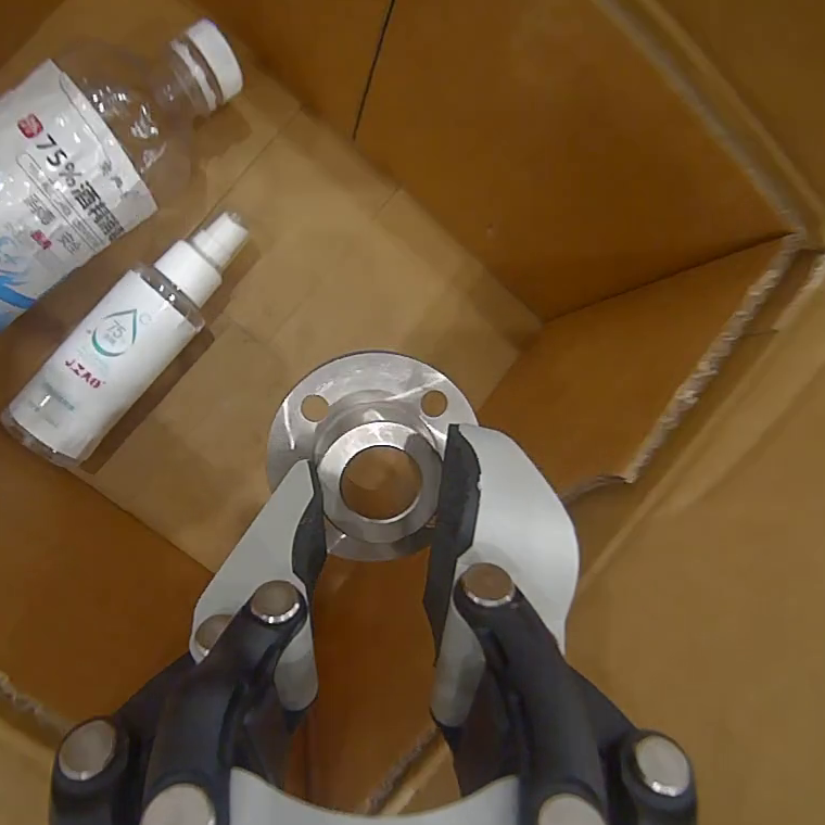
(1) Depth from the camera, the small white spray bottle as reference: is the round steel flange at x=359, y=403 closer or farther?
Solution: closer
(2) Which horizontal direction does the round steel flange take toward the small white spray bottle in this image, right or left?
Solution: left
